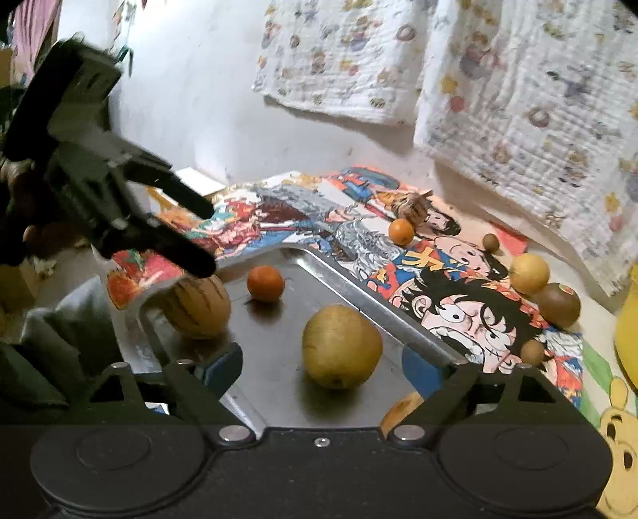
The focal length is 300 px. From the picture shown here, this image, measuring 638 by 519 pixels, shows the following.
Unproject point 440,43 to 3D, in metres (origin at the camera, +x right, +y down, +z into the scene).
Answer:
(0.176, -0.349, 0.320)

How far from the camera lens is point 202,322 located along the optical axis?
199 mm

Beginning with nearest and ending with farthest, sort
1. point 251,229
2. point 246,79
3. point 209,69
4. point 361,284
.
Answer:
point 361,284
point 251,229
point 246,79
point 209,69

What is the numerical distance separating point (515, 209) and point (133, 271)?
53.9 cm

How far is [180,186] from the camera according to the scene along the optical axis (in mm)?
226

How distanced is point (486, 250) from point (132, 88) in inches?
103.64

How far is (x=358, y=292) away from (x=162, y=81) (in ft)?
5.553

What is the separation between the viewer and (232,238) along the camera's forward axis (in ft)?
1.151

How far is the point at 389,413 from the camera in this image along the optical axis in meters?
0.159

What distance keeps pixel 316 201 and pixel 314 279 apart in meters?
0.172

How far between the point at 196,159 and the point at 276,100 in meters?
0.635

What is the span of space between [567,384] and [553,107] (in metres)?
0.370

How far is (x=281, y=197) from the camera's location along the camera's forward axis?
0.424m

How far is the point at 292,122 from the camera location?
69.6cm

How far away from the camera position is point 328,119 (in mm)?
615

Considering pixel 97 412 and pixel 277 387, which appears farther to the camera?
pixel 277 387

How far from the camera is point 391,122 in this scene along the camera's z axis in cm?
48.4

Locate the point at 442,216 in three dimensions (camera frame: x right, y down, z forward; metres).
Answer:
(0.205, -0.102, 0.478)

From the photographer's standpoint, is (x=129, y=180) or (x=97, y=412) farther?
(x=129, y=180)

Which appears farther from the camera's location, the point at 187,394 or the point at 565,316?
the point at 565,316

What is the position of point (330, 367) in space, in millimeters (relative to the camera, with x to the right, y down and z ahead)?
(5, 56, 177)

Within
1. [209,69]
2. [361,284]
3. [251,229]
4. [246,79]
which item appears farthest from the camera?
[209,69]

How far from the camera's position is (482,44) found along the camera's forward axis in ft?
0.975
